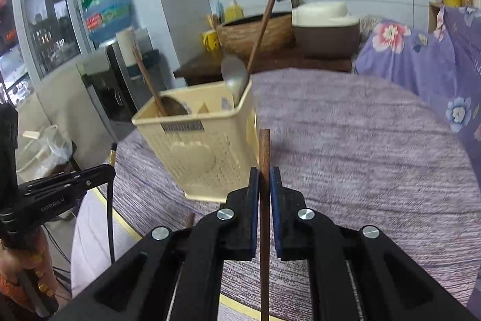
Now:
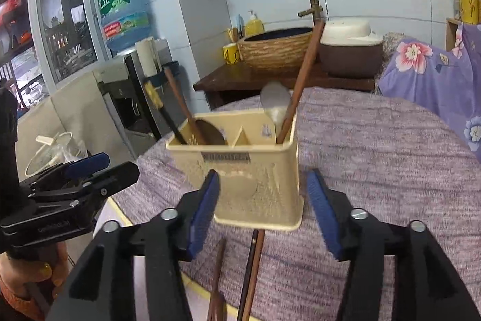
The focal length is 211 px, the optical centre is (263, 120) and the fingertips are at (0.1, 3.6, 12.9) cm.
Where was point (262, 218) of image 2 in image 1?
[225, 192]
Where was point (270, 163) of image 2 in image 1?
[222, 130]
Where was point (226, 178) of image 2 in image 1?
[186, 149]
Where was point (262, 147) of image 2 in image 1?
[212, 114]
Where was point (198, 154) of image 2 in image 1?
[158, 125]
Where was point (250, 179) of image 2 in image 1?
[208, 149]
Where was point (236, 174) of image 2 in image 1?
[194, 144]
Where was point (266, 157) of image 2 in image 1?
[217, 125]
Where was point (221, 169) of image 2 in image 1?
[180, 140]
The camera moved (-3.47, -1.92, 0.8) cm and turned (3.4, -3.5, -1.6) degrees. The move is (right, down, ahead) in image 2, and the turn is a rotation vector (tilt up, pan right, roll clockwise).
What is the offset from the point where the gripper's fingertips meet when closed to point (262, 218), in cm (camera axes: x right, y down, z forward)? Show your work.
In image 1: (225, 192)
Lens distortion: small
With the camera's turn undone = (225, 192) rotated by (-3.4, 3.5, 1.6) degrees = (235, 205)
Disparity in x = 235 − 262 = -27 px
Pixels from centre = 235 − 263 = -28 px
Depth = (focal length × move right − pixels from centre × move ahead) ÷ disparity = (211 × (-3.47) − (-28) × 0.8) ÷ (-27) = (-732.17 − (-22.4)) ÷ (-27) = -709.77 ÷ (-27) = 26.3 cm
Right of the camera ≈ -0.2 cm
Down from the camera ≈ 13.4 cm
From the fingertips = (right, down, depth) − fingertips = (-0.2, 13.4, 26.3) − (0.1, 3.6, 12.9) = (-0.3, 9.8, 13.4) cm
Is that point where the fingertips would close? no
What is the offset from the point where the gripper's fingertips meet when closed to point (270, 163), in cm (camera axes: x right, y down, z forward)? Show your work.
In image 1: (222, 130)
Lens distortion: small
With the camera's turn undone = (222, 130) rotated by (-3.4, 3.5, 1.6) degrees = (235, 141)
Disparity in x = 235 − 270 = -35 px
Pixels from centre = 235 − 263 = -28 px
Depth = (focal length × move right − pixels from centre × move ahead) ÷ disparity = (211 × (-3.47) − (-28) × 0.8) ÷ (-35) = (-732.17 − (-22.4)) ÷ (-35) = -709.77 ÷ (-35) = 20.3 cm
Right of the camera = (x − centre x) × depth ÷ focal length = (270 − 263) × 20.3 ÷ 211 = 0.7 cm
Down from the camera = (y − centre y) × depth ÷ focal length = (163 − 120) × 20.3 ÷ 211 = 4.1 cm
From the fingertips = (right, down, depth) − fingertips = (0.7, 4.1, 20.3) − (0.1, 3.6, 12.9) = (0.6, 0.5, 7.4) cm
Is that point where the fingertips would close? no
